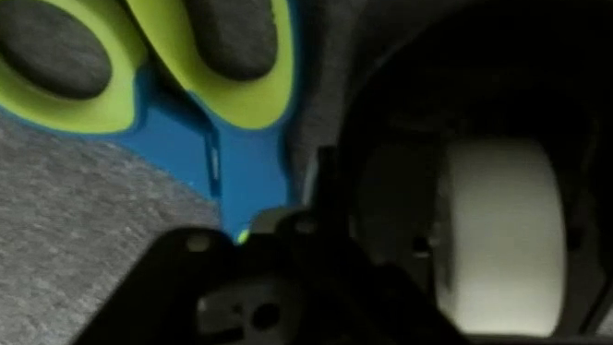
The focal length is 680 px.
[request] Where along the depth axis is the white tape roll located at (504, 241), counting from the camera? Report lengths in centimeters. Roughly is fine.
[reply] 12
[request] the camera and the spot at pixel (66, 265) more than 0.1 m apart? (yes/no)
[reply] Yes.
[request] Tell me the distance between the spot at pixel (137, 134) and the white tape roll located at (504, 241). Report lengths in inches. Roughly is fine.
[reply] 4
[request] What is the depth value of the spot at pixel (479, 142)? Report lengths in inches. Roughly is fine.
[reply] 5
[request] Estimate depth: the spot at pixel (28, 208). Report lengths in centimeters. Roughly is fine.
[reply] 20
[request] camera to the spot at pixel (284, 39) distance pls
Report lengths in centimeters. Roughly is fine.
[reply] 15
